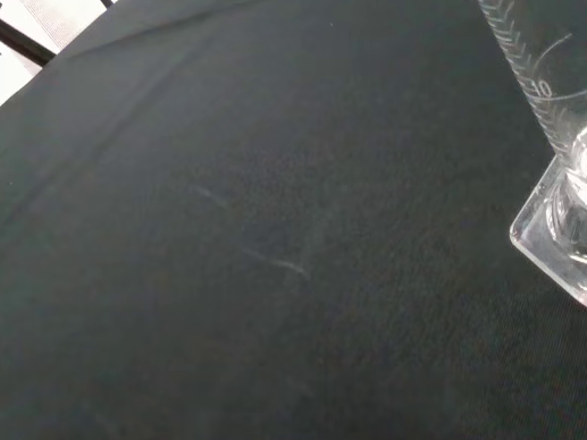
Q: Could you figure out which of the spot at pixel (x=232, y=265) and the spot at pixel (x=352, y=52) is farther away?
A. the spot at pixel (x=352, y=52)
B. the spot at pixel (x=232, y=265)
A: A
Q: What depth does the camera see the spot at pixel (x=57, y=44) at?
A. 2840 millimetres
B. 1070 millimetres
C. 1743 millimetres
A: A
Q: How far does the camera sit from the spot at pixel (x=114, y=282)?
A. 565 millimetres
B. 184 millimetres
C. 323 millimetres
A: C
Q: Which is nearer to us in this shot, the spot at pixel (x=447, y=431) or the spot at pixel (x=42, y=385)?
A. the spot at pixel (x=447, y=431)
B. the spot at pixel (x=42, y=385)
A: A
